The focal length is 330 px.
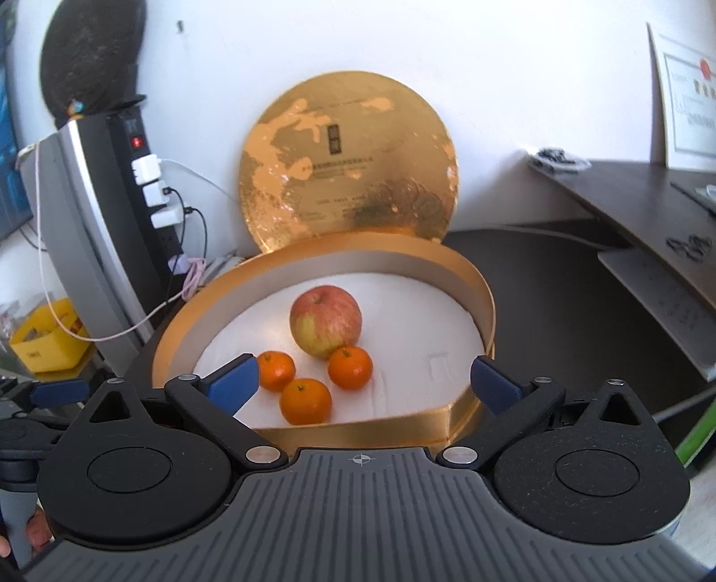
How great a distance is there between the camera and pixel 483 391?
0.113 m

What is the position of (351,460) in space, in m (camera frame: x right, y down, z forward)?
(-0.003, 0.033, 0.057)

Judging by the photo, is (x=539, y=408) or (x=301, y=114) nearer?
(x=539, y=408)

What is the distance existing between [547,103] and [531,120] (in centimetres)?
5.4

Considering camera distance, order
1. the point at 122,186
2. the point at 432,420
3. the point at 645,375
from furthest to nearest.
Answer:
the point at 122,186 → the point at 645,375 → the point at 432,420

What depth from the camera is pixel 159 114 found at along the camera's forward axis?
534 mm

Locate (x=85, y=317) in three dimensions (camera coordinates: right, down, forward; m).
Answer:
(-0.601, 0.069, 0.525)

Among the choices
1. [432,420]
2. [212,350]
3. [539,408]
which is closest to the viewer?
[539,408]

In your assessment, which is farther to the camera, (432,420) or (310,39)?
(310,39)

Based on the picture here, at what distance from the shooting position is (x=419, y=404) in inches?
12.77

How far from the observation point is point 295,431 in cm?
24.6

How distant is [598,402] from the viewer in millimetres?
69

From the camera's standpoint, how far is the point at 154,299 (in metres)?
0.606

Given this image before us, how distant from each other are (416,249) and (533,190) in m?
0.340

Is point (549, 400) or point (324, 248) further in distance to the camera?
point (324, 248)

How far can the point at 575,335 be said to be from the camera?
0.363m

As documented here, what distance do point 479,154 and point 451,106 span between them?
0.109m

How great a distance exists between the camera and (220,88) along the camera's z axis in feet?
1.703

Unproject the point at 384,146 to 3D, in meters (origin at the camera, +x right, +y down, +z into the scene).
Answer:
(0.029, -0.222, 0.501)

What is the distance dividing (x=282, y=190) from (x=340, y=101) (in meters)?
0.181

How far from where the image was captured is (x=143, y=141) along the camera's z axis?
52.5cm

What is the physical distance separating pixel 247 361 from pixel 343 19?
602 millimetres

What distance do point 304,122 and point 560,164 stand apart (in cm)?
46.9
